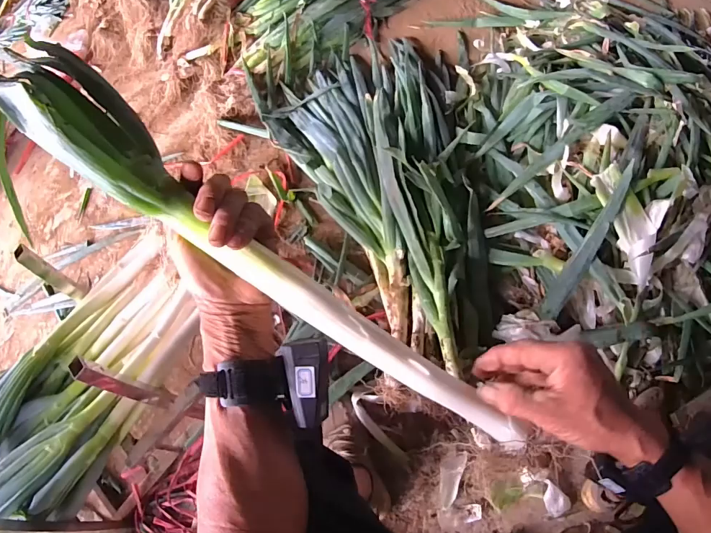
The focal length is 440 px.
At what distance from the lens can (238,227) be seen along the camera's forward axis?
31.8cm

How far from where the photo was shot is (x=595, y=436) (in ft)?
0.889

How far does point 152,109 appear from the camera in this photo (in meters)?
1.312

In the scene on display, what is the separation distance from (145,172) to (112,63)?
1.636 metres

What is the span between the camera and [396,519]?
2.435 ft

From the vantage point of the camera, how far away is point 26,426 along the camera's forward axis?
602 mm

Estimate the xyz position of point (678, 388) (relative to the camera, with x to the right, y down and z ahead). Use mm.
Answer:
(666, 263, 715)

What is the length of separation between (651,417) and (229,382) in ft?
1.050

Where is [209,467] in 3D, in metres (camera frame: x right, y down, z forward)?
(-0.118, 0.159, 0.312)

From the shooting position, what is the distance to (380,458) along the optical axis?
0.762 meters

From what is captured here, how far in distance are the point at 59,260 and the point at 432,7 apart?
1.477 metres

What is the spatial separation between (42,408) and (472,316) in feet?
2.758

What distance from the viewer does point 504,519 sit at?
2.315ft

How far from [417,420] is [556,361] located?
595mm

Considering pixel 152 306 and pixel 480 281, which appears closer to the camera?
pixel 152 306

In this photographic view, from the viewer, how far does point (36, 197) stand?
1301 mm

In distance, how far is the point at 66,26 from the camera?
1.911 meters

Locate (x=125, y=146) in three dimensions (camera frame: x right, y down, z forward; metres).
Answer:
(-0.192, -0.096, 0.320)

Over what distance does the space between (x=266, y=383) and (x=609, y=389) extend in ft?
0.862
